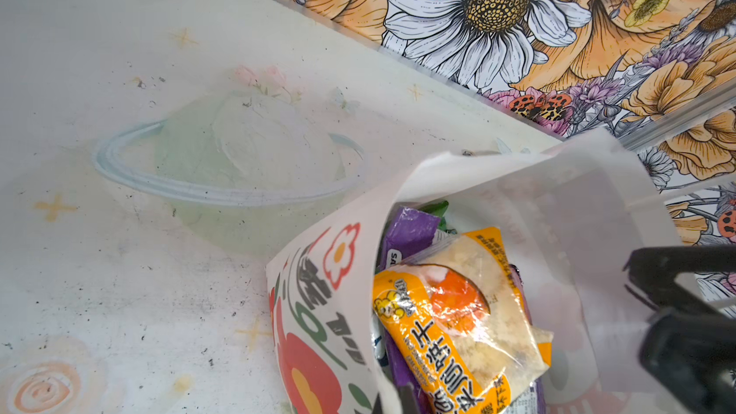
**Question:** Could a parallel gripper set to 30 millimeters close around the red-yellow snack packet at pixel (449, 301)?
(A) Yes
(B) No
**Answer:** (B)

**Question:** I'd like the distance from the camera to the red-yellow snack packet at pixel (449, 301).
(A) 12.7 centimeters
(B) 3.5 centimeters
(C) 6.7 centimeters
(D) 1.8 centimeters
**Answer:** (A)

